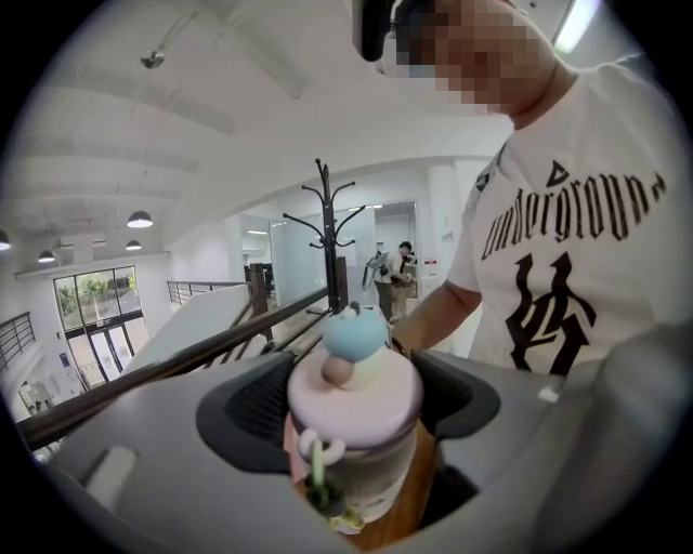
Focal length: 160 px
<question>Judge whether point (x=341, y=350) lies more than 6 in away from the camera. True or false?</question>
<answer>False.</answer>
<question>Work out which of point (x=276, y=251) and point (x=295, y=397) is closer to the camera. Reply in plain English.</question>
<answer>The nearer to the camera, of point (x=276, y=251) and point (x=295, y=397), is point (x=295, y=397).</answer>
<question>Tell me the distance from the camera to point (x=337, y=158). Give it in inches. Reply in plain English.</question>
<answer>The camera's distance to point (x=337, y=158) comes out to 58.2 in.</answer>
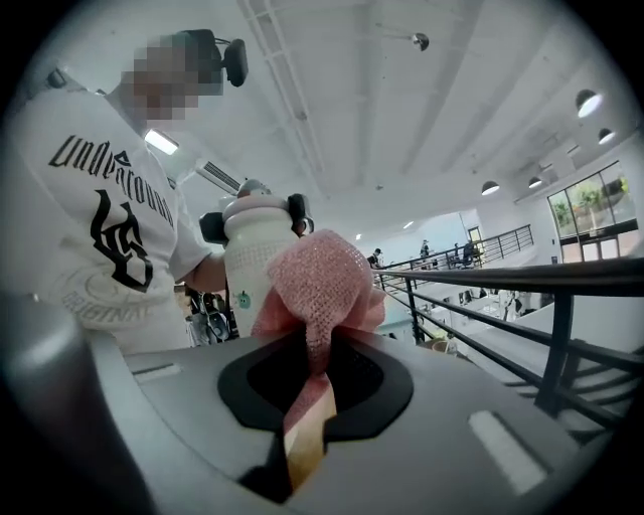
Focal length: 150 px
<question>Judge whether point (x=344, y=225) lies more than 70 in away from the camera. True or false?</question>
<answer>True.</answer>
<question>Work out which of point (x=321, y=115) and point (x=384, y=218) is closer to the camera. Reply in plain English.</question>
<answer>The nearer to the camera, of point (x=321, y=115) and point (x=384, y=218), is point (x=321, y=115).</answer>
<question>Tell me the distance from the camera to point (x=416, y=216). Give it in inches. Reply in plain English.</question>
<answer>The camera's distance to point (x=416, y=216) comes out to 164.9 in.</answer>
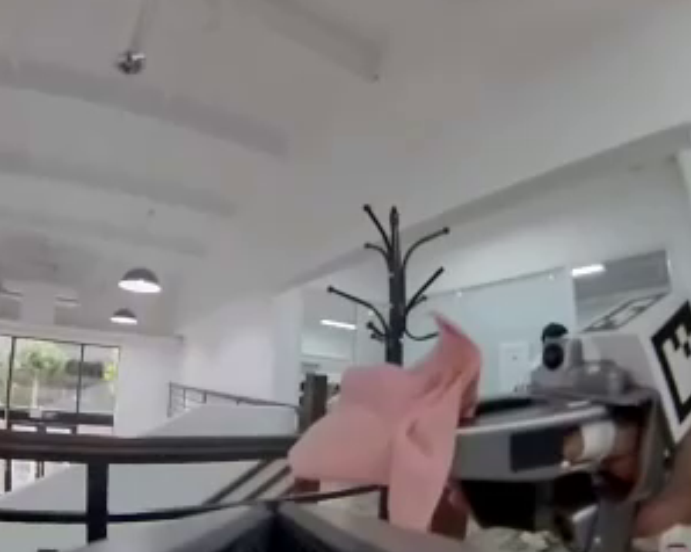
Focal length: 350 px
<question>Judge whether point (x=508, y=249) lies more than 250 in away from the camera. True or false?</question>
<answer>False.</answer>
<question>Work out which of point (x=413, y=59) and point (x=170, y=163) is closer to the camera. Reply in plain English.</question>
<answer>The nearer to the camera, of point (x=413, y=59) and point (x=170, y=163), is point (x=413, y=59).</answer>
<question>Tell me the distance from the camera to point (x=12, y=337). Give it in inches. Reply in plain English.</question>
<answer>The camera's distance to point (x=12, y=337) comes out to 189.2 in.</answer>
